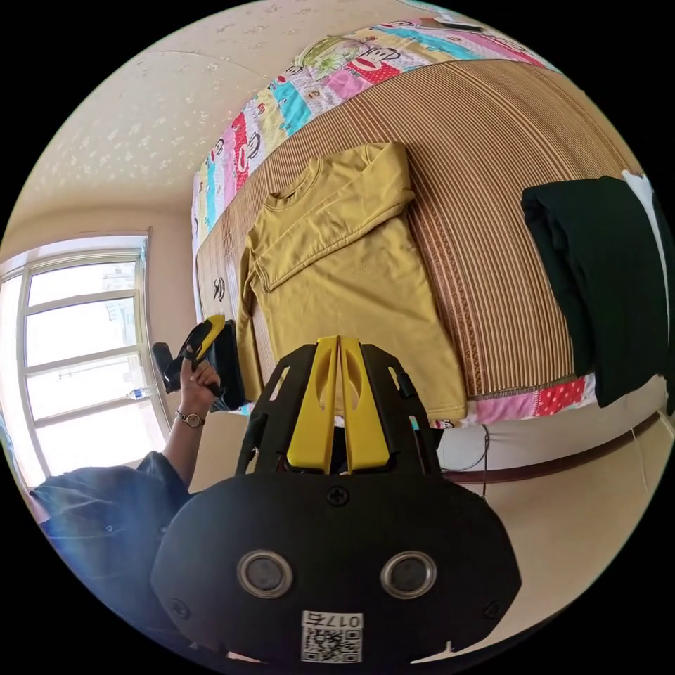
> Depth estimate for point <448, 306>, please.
around 0.305 m
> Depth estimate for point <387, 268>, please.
around 0.350 m
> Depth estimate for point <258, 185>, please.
around 0.541 m
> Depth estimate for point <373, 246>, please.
around 0.358 m
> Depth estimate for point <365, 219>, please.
around 0.346 m
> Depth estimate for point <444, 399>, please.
around 0.325 m
